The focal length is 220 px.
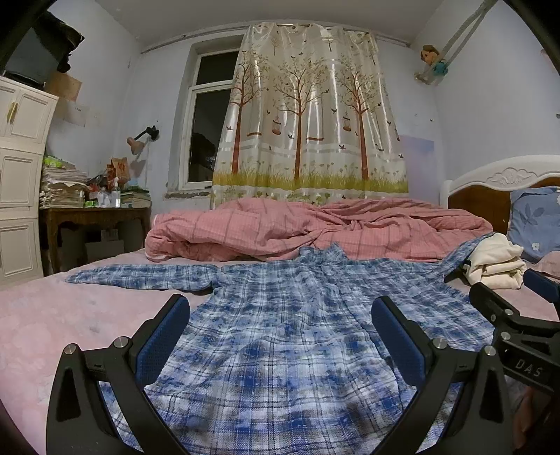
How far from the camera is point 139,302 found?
1.127 feet

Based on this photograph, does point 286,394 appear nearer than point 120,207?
Yes

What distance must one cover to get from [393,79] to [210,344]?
216.0 centimetres

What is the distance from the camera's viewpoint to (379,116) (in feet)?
4.372

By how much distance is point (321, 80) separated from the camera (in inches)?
50.04

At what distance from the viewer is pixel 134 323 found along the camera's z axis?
0.860 feet

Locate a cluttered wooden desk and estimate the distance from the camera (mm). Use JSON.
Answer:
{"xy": [95, 214], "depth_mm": 941}

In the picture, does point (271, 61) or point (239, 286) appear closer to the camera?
point (239, 286)

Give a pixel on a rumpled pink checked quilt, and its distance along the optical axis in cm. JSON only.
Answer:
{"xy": [315, 228], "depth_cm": 90.9}

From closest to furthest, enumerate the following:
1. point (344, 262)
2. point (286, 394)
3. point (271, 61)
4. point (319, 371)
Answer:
point (286, 394) < point (319, 371) < point (344, 262) < point (271, 61)

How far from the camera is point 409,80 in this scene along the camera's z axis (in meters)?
1.331

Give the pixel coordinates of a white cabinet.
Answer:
(21, 175)

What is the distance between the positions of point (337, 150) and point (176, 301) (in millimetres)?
1389

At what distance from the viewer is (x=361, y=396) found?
14.6 centimetres

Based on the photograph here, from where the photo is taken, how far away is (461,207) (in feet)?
3.737

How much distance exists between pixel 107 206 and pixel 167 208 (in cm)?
50.4

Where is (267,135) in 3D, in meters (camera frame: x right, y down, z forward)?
(-0.080, -0.667, 1.357)

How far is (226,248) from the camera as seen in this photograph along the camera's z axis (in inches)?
29.95

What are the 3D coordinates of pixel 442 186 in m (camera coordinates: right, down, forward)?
(1.329, -0.384, 1.355)

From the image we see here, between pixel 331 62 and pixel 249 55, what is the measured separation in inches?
25.22
